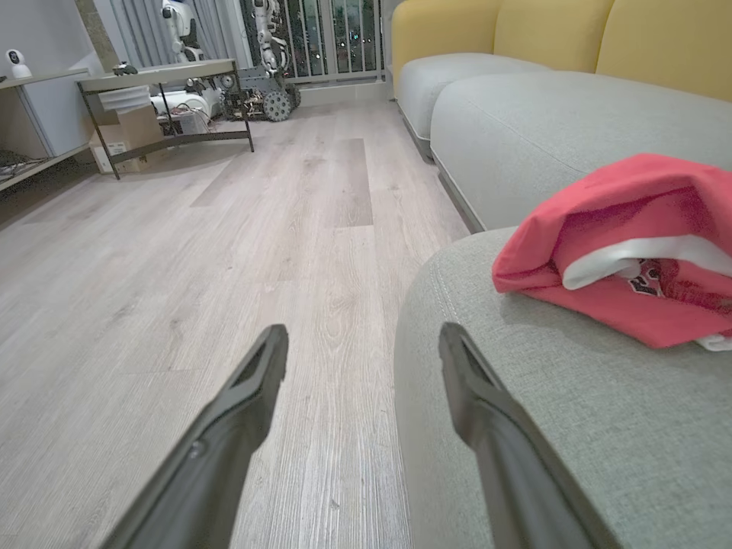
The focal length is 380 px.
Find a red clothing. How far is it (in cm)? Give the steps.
Location: (653, 248)
Endpoints: (655, 347), (705, 165)
Size in the image = √((705 - 655)² + (347 - 165)²) = 189 px
Actual size ≈ 10.8 cm
Distance from the camera = focal length × actual size / size in the image = 380 × 10.8 / 189 = 21.7 cm
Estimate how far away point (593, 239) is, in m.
0.239
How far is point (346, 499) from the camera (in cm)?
54.1
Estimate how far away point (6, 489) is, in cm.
59.0
